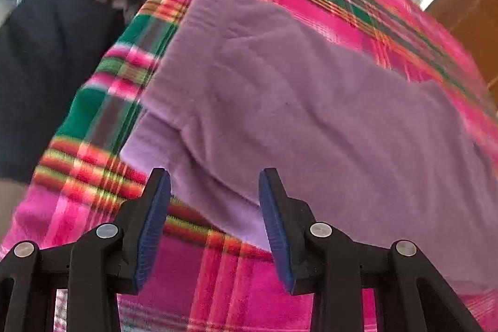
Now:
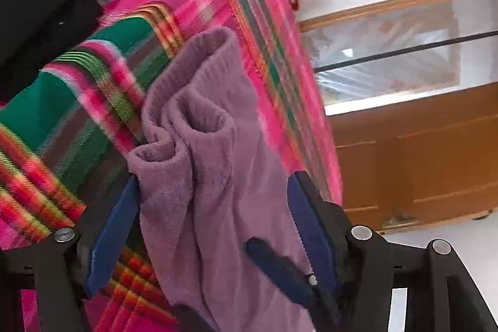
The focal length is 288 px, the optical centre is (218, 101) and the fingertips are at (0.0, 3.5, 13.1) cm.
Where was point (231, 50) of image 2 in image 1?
out of view
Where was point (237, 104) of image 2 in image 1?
[255, 23]
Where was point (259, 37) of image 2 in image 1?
out of view
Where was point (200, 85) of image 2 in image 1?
[191, 27]
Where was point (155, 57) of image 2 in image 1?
[166, 31]
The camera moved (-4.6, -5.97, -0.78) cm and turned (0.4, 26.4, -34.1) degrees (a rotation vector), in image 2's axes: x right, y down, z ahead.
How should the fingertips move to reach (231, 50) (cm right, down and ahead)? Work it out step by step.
In image 1: out of view, so can't triangulate
Estimated depth ~ 18.1 cm
Right of the camera = (x - centre x) * depth / focal length = (231 - 218) * 18.1 / 288 = 0.8 cm
Down from the camera = (y - centre y) * depth / focal length = (50 - 101) * 18.1 / 288 = -3.2 cm
From the fingertips = (right, down, depth) - fingertips = (0.8, -3.2, 18.1) - (0.0, 3.5, 13.1) = (0.8, -6.7, 5.0) cm
Would the fingertips close on that exact spot? no
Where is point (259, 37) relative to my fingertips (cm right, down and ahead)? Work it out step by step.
In image 1: out of view, so can't triangulate
Estimated depth ~ 36.3 cm
Right of the camera ~ 5.3 cm
Down from the camera ~ -8.4 cm
From the fingertips = (right, down, depth) - fingertips = (5.3, -8.4, 36.3) - (0.0, 3.5, 13.1) = (5.3, -11.9, 23.2) cm
Would the fingertips close on that exact spot? no
